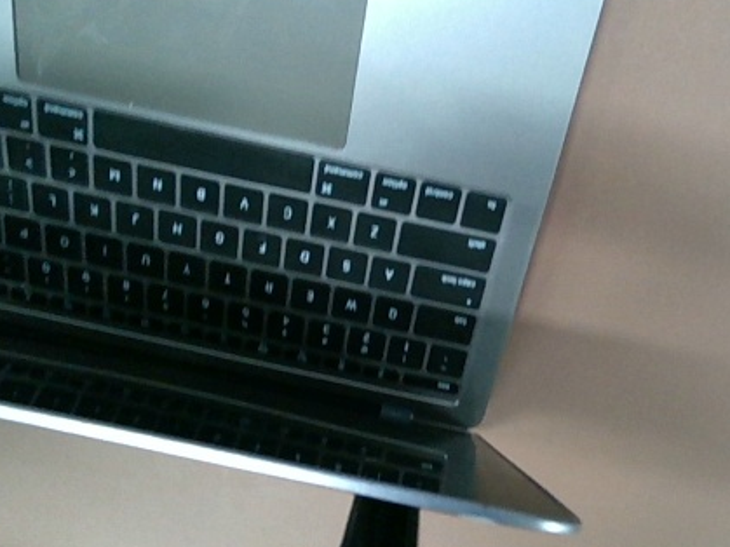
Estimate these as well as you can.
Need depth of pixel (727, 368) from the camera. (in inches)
11.6 inches
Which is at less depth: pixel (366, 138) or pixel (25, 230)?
pixel (366, 138)
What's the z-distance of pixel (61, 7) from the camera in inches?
10.7 inches
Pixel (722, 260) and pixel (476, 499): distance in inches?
6.9 inches
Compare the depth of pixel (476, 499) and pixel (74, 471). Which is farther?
pixel (74, 471)
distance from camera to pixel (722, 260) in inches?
10.9 inches
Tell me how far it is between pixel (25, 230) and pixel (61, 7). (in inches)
4.0 inches
